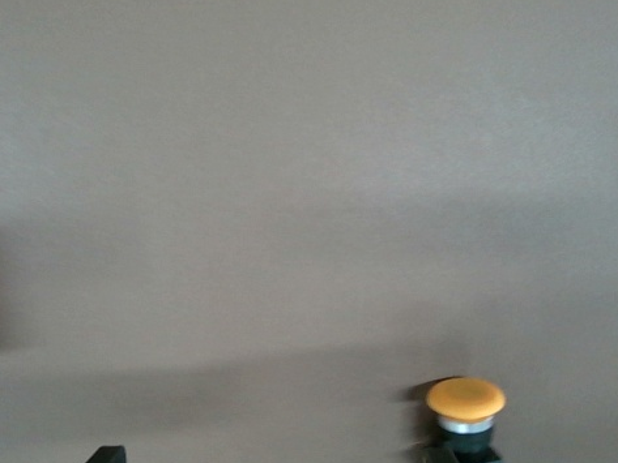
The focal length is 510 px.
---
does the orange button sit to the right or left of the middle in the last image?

right

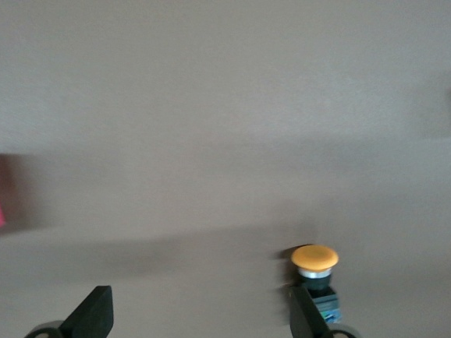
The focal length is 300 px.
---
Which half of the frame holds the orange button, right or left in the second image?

right

